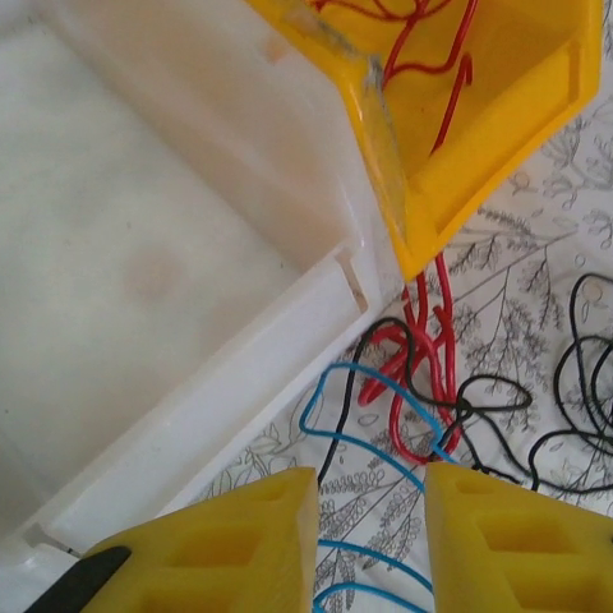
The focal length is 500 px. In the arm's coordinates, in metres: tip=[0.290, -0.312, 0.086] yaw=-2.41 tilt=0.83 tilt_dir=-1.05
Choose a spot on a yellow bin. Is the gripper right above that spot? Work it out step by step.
Yellow bin: at (498, 153)
Where the gripper would land: (323, 491)
Gap right in the image ≈ 0.055 m
Gap up in the image ≈ 0.108 m
Image right, in the arm's axes = (cos(yaw), sin(yaw)) = (cos(-2.41), sin(-2.41)) = (-0.744, -0.668)
Image up, in the arm's axes = (-sin(yaw), cos(yaw)) = (0.668, -0.744)
Move = gap right × image right + gap up × image up = 0.055 × (-0.744, -0.668) + 0.108 × (0.668, -0.744) = (0.031, -0.117) m
Target = tip + move = (0.290, -0.312) + (0.031, -0.117) = (0.321, -0.429) m
Distance to move = √(0.031² + (-0.117)²) = 0.121 m
Lined up (within 0.02 m)? 0.121 ≥ 0.02, so no
